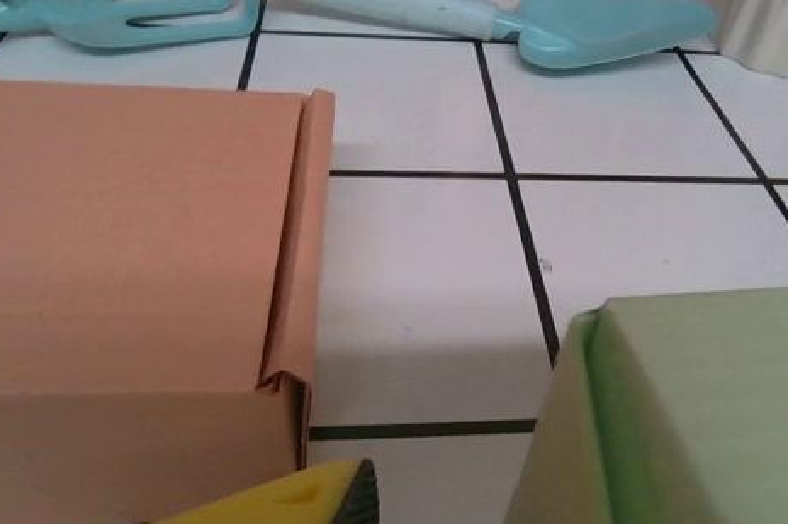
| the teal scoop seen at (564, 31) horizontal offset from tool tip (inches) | 1.7 to the right |
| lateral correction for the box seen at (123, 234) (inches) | 2.9 to the left |
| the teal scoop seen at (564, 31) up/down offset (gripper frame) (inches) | 1.0 up |
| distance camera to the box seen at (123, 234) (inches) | 5.7 |
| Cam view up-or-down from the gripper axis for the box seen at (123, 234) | up |
